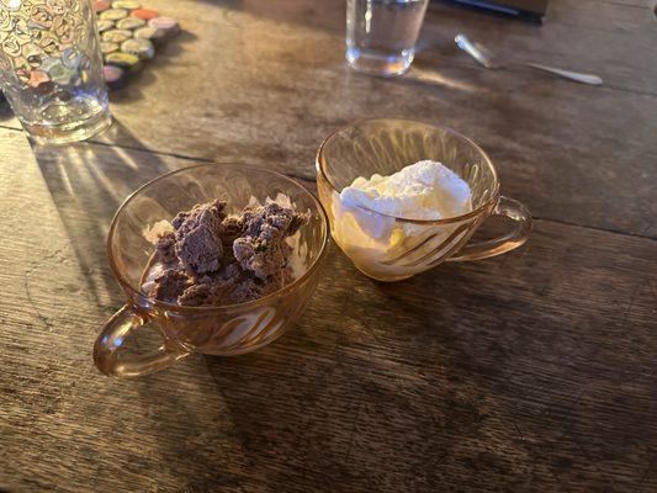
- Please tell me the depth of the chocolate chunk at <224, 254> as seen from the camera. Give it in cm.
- The camera is 38.5 cm from the chocolate chunk at <224, 254>.
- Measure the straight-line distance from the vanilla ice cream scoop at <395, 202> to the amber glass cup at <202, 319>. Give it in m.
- About 0.105 m, straight-line.
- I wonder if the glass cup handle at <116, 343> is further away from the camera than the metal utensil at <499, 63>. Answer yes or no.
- No
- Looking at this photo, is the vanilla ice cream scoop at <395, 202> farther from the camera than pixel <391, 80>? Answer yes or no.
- No
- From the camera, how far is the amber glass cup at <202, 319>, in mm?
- It's about 352 mm away.
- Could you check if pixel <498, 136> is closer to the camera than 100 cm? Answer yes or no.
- Yes
